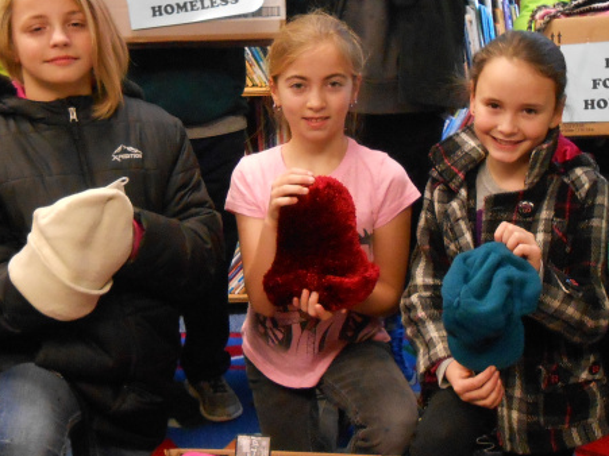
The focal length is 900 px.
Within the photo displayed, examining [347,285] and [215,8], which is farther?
[215,8]

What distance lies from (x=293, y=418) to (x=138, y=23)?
88 cm

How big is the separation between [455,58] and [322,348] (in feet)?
2.45

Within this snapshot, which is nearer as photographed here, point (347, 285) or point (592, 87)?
point (347, 285)

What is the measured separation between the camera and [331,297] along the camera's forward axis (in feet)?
5.19

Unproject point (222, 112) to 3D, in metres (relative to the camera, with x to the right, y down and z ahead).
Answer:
(-0.20, -0.28, 2.14)

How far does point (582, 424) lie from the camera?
5.50 ft

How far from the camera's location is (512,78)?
5.24 feet

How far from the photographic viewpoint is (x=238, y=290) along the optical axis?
118 inches

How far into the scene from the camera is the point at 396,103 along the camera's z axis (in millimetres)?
2027

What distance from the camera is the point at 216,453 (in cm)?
154

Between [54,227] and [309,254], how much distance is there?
0.44 m

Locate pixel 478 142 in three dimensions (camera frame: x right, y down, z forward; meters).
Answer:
(0.32, -0.16, 1.68)

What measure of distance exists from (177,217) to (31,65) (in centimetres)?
39

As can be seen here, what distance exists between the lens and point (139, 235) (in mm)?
1515

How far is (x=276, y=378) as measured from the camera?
174 cm

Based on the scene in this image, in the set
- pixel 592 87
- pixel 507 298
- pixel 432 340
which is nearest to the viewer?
pixel 507 298

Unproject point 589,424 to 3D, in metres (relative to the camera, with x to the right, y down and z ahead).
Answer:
(0.51, 0.35, 1.68)

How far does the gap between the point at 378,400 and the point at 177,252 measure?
1.49ft

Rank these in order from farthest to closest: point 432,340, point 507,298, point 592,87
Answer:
point 592,87 → point 432,340 → point 507,298

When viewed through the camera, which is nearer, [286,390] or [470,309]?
[470,309]

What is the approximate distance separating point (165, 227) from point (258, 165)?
28 centimetres

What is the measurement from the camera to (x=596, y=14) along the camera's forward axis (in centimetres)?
200
